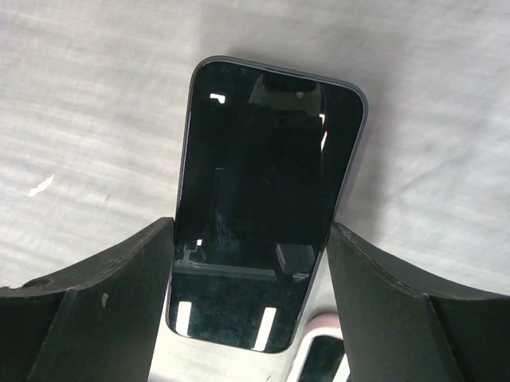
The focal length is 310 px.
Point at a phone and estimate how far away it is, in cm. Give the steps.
Location: (272, 135)
Endpoints: (178, 190), (331, 223)
Span in pixels = sqrt((331 - 178)^2 + (223 - 190)^2) = 157 px
Physical span: about 7.0 cm
Distance from the camera = focal length * physical span / span in pixels = 310 * 7.0 / 157 = 13.8 cm
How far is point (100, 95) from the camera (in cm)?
15.4
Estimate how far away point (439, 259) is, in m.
0.144
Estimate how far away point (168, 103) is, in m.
0.147
